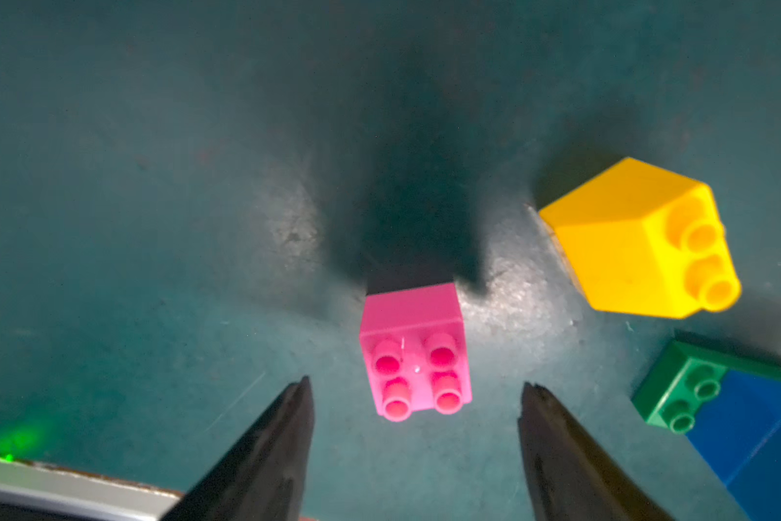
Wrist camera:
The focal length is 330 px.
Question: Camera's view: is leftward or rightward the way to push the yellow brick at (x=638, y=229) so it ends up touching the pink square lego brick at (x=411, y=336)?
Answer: leftward

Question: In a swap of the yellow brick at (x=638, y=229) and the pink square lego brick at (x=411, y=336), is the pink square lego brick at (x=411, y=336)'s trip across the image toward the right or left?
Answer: right

